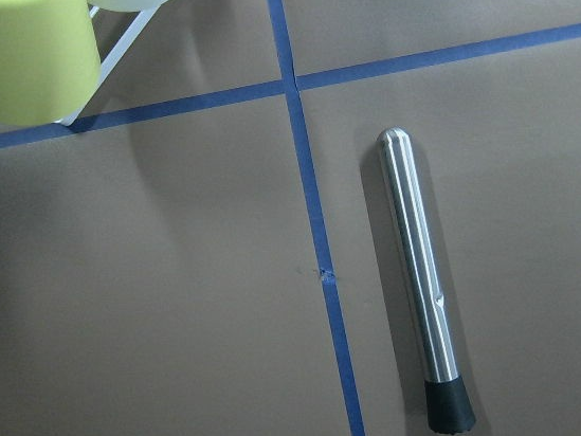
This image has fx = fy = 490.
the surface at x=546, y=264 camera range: 13.5 inches.
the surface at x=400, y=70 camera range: 13.3 inches.
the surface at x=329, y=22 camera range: 13.3 inches.
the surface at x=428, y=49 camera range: 13.3 inches.
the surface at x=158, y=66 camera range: 13.3 inches.
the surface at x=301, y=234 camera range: 13.4 inches.
